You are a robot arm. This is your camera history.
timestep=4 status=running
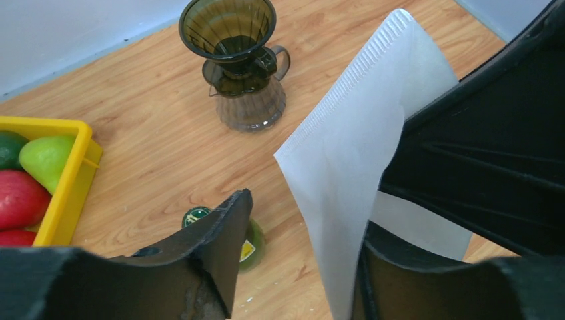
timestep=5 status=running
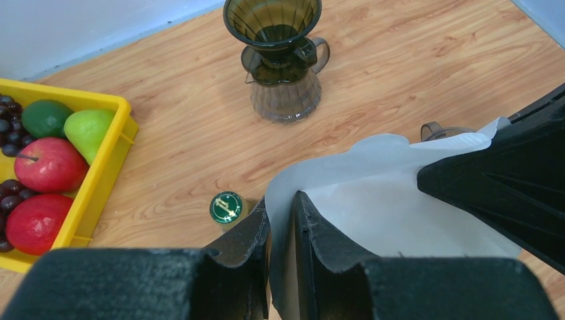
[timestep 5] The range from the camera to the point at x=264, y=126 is 17.6in.
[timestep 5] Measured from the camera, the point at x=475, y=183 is 4.9in away.
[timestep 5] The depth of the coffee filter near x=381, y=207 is 6.0in.
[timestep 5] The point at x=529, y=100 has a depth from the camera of 17.0in.
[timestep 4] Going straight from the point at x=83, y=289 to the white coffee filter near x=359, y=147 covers 3.7in.
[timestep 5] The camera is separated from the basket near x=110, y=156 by 15.9in.
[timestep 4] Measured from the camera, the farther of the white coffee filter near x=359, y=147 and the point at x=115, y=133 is the point at x=115, y=133.
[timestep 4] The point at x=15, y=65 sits 19.2in from the camera.
